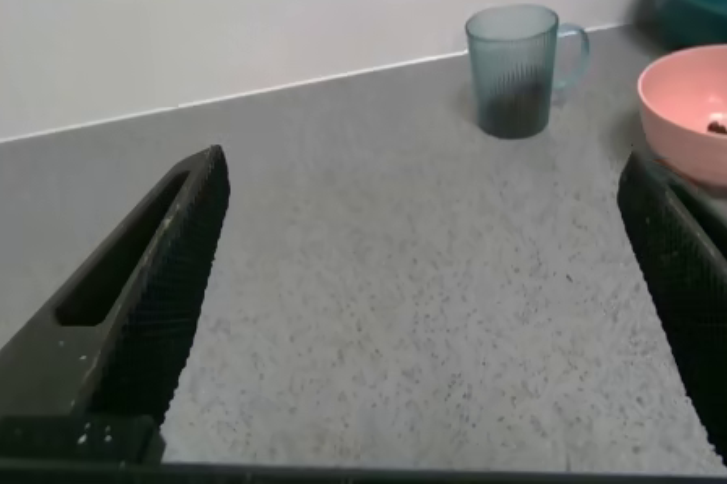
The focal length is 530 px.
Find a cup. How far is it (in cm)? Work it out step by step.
Pixel: (510, 101)
Edges: (523, 5), (539, 130)
Span in pixels = sqrt((539 - 523)^2 + (130 - 5)^2) = 126 px
Real span: about 12.4 cm
Depth = focal length * real span / span in pixels = 530 * 12.4 / 126 = 52.2 cm
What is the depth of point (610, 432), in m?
0.289
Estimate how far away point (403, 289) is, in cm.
39.7
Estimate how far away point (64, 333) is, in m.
0.072
